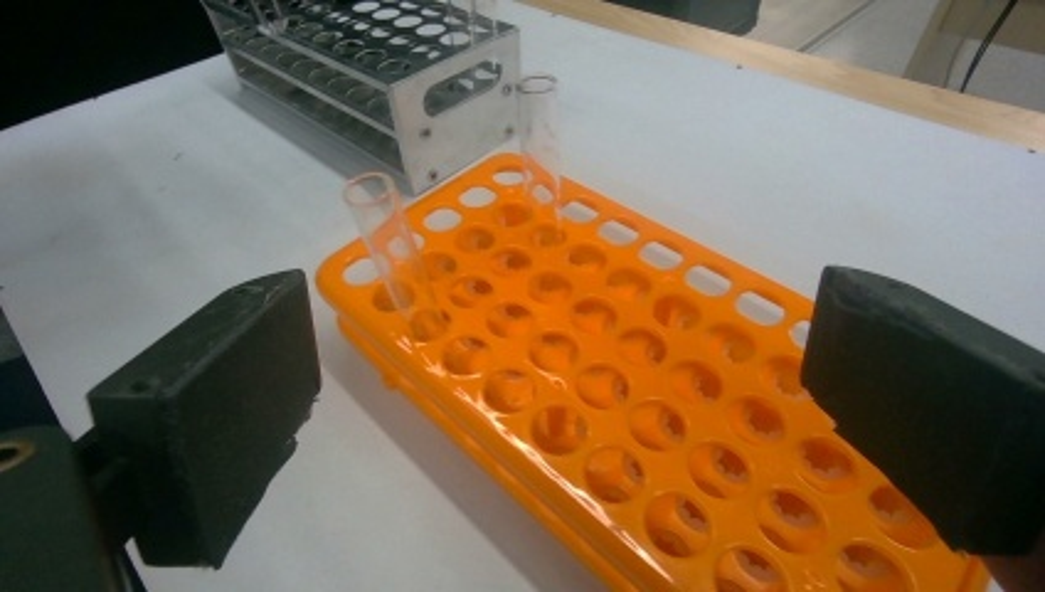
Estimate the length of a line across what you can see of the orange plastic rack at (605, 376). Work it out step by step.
Actual size ≈ 12.5 cm
Edge pixels: (555, 532), (781, 287)
Size in the image = sqrt((781 - 555)^2 + (532 - 287)^2) = 333 px
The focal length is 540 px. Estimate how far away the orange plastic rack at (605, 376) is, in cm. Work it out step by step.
Depth = focal length * actual size / size in the image = 540 * 12.5 / 333 = 20.3 cm
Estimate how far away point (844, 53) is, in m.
2.000
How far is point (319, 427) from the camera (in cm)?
23.4
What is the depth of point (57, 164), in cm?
39.0
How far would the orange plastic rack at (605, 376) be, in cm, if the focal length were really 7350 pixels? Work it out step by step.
Depth = focal length * actual size / size in the image = 7350 * 12.5 / 333 = 275.9 cm
